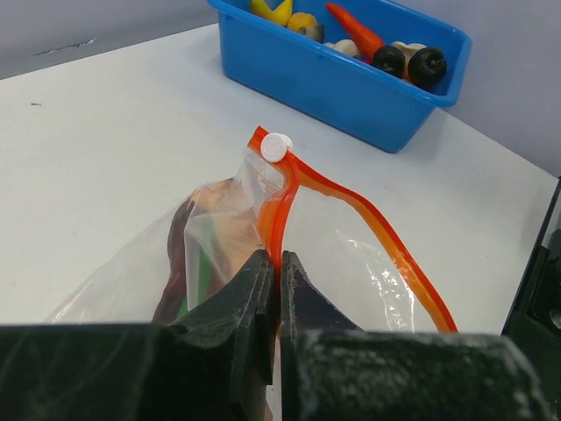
Prompt: Camera-wise, point x=486, y=205 or point x=158, y=173, which is closer?
(A) point x=486, y=205
(B) point x=158, y=173
Response: B

Prompt: Point x=402, y=119 vs point x=29, y=182: is the first one nearer the camera?
(A) Yes
(B) No
Response: B

Prompt: In terms of distance to the camera, which is greater: point x=33, y=229 or point x=95, y=33?
(A) point x=95, y=33
(B) point x=33, y=229
Response: A

Prompt: Taking depth into account, what's the distance between point x=95, y=33 and point x=158, y=173?
(A) 33.5 cm
(B) 7.1 cm
(C) 15.4 cm
(D) 72.8 cm
Response: A

Prompt: What's the z-distance of point x=460, y=298 from the camera?
(A) 65.9 cm
(B) 44.8 cm
Response: B

Prompt: I need the actual distance from point x=486, y=205 to point x=29, y=182, not the on-screen one.
(A) 14.4 cm
(B) 38.0 cm
(C) 61.6 cm
(D) 23.4 cm
Response: C

Prompt: How far apart, point to point, are point x=33, y=229 and point x=460, y=298?
(A) 22.3 cm
(B) 222.9 cm
(C) 48.0 cm
(D) 103.4 cm
Response: C

